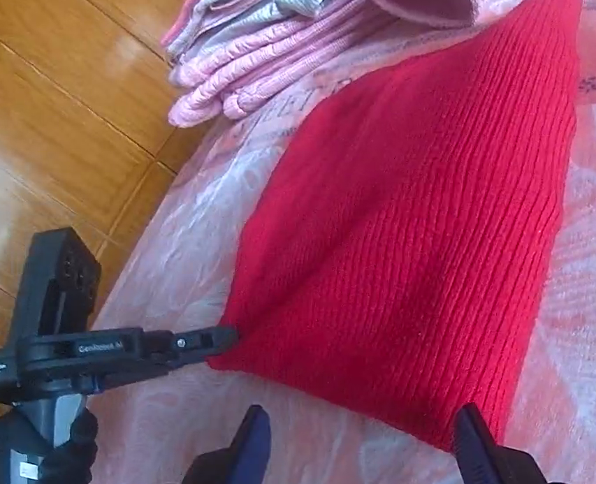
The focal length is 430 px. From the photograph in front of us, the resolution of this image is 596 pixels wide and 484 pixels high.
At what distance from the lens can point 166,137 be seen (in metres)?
1.770

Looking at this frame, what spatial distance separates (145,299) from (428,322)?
417 mm

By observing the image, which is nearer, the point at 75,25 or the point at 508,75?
the point at 508,75

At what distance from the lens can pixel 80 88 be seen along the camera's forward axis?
60.54 inches

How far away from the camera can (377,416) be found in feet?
0.539

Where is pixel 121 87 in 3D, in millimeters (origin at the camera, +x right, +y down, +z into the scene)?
(-766, -672, 1645)

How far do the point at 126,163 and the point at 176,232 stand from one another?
1298 millimetres

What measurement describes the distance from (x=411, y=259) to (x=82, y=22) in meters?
1.939

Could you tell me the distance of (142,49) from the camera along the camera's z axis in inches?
66.63

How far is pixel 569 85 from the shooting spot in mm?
171

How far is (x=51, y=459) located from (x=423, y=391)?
0.753 ft

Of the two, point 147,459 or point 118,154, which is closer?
point 147,459

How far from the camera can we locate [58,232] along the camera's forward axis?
9.90 inches

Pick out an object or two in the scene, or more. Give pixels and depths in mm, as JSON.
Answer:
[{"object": "red ribbed knit sweater", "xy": [417, 246], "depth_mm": 167}]

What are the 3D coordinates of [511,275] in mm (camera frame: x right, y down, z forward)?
(77, 11, 141)

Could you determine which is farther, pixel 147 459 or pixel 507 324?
pixel 147 459

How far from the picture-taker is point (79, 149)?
5.083 ft

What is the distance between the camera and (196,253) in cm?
44.4
